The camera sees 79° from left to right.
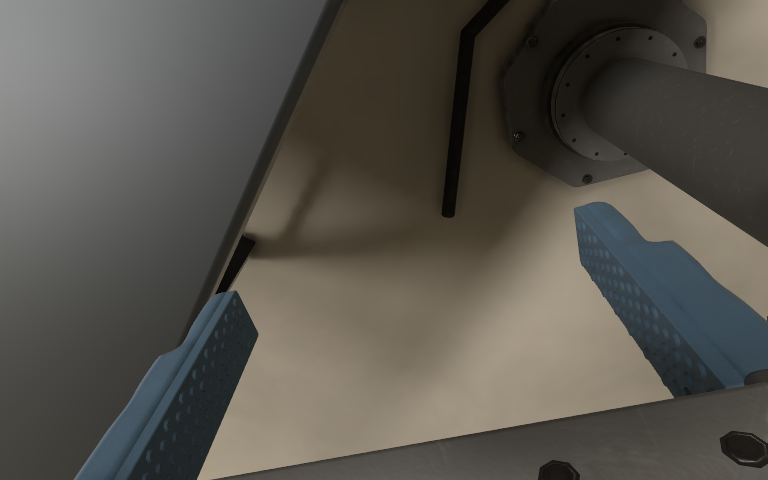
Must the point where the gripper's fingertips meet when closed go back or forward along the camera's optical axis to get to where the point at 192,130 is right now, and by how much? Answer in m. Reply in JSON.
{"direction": "forward", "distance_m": 0.199}

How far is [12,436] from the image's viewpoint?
1.682ft

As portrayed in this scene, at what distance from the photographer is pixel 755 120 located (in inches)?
22.02

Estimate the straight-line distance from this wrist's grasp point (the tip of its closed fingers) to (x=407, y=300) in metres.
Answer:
1.295

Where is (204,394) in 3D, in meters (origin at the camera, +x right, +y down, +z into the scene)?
(-0.049, 0.042, 0.127)

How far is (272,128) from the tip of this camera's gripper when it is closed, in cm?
23.7

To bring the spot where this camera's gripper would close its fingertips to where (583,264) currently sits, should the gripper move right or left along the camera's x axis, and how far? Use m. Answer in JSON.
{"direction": "right", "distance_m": 0.055}

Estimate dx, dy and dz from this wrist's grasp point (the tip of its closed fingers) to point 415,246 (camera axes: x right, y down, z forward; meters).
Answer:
(0.085, 0.007, 1.197)

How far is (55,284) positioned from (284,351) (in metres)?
1.168

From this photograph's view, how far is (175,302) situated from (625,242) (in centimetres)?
40.1

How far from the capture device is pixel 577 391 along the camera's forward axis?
158.3cm

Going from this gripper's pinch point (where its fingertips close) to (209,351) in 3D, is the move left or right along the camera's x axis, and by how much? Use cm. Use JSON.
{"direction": "left", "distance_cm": 5.6}

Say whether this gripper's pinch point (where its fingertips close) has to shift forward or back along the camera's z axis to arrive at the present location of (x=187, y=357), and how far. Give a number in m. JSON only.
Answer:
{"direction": "back", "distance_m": 0.025}

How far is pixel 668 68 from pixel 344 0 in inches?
29.01

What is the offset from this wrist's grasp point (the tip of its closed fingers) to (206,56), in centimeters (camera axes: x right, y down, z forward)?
(-13.1, -14.1, 17.5)

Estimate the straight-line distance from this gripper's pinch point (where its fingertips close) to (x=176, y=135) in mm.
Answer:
275

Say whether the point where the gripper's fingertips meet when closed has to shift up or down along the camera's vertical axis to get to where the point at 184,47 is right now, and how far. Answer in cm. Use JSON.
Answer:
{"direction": "up", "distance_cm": 14.6}

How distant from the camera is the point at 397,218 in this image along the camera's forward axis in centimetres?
131.2

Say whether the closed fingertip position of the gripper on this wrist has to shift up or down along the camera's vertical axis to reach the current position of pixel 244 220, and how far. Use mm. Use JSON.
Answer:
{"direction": "up", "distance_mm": 28}

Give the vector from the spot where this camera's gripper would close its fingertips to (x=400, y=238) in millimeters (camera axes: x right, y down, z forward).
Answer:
(41, -16, 1186)
